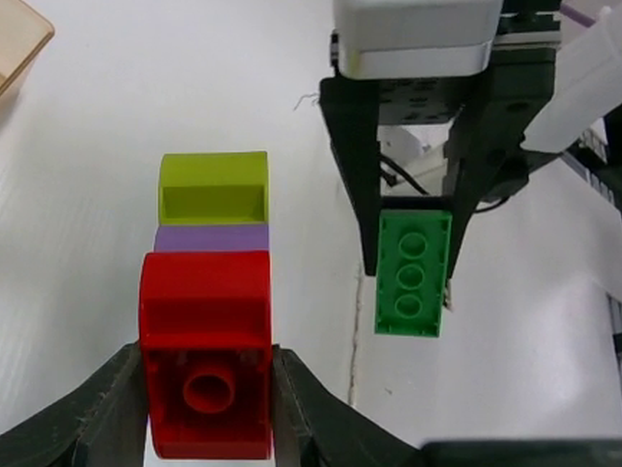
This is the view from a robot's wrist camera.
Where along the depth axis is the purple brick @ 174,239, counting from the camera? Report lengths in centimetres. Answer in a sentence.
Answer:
The purple brick @ 174,239 sits about 14.9 cm away.
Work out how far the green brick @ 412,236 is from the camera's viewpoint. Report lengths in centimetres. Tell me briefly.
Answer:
Maybe 26.1 cm.
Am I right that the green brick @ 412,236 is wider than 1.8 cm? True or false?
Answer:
True
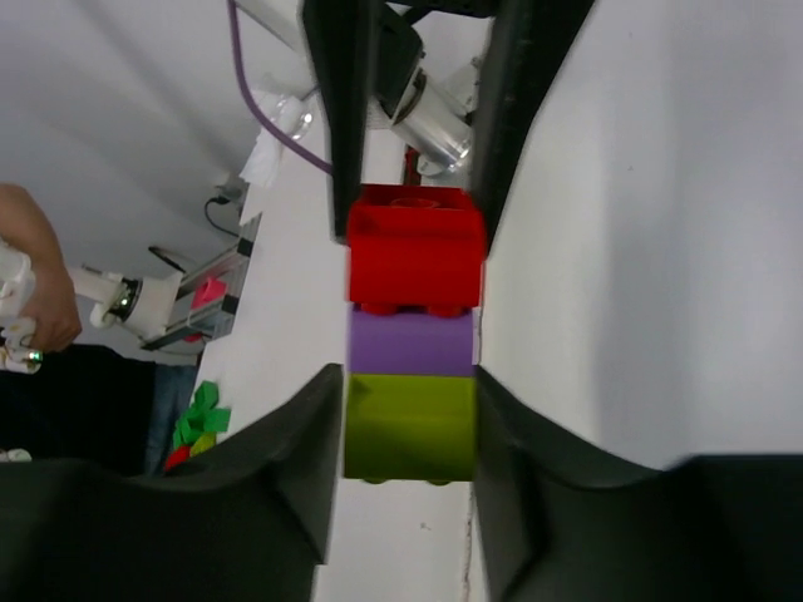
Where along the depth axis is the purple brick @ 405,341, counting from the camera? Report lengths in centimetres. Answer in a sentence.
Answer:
The purple brick @ 405,341 sits about 11.9 cm away.
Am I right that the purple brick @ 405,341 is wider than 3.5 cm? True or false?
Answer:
False
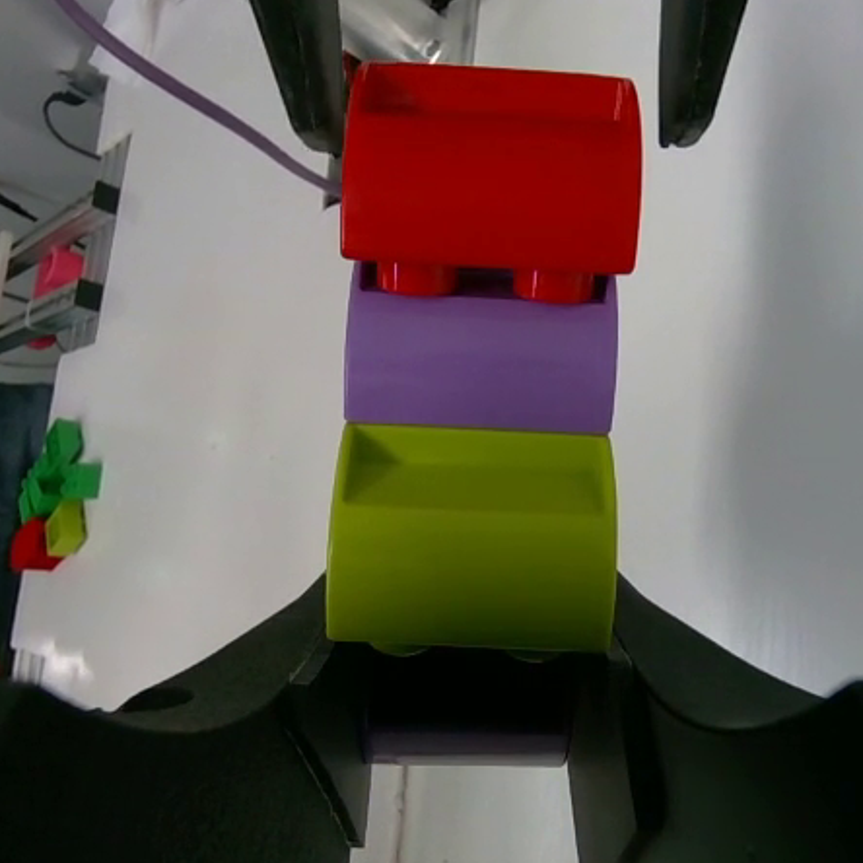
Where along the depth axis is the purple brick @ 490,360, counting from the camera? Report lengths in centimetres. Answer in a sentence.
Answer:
The purple brick @ 490,360 sits about 8.8 cm away.
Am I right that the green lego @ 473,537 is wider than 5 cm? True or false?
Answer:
False
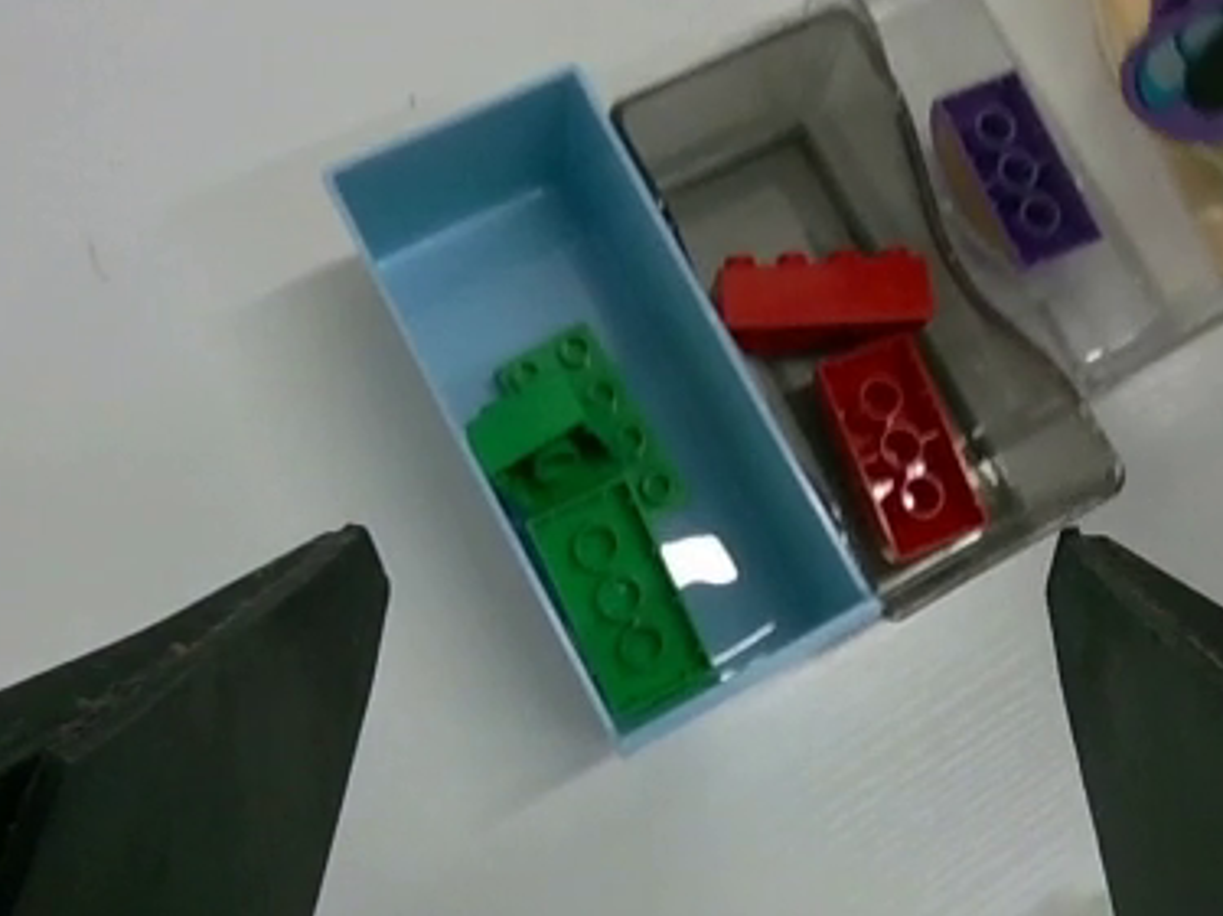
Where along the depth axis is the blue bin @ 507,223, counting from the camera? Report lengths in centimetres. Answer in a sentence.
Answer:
The blue bin @ 507,223 sits about 40.2 cm away.
